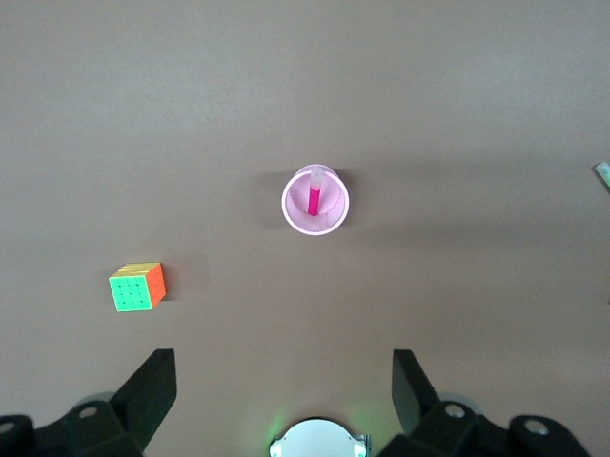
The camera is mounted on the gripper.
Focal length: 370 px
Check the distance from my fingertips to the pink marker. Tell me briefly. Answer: The pink marker is located 346 millimeters from the end effector's fingertips.
